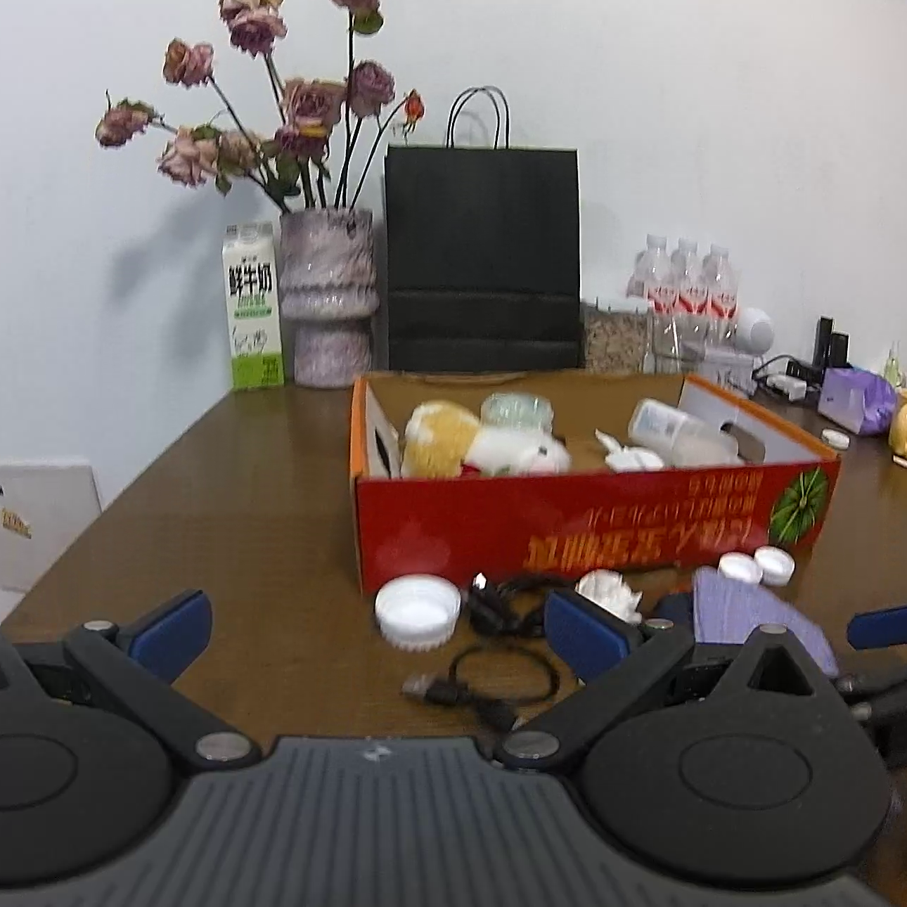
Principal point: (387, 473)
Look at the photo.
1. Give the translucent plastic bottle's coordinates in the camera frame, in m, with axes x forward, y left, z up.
[0.368, -0.242, 0.024]
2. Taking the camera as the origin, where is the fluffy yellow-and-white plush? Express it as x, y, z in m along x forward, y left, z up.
[0.357, -0.069, 0.014]
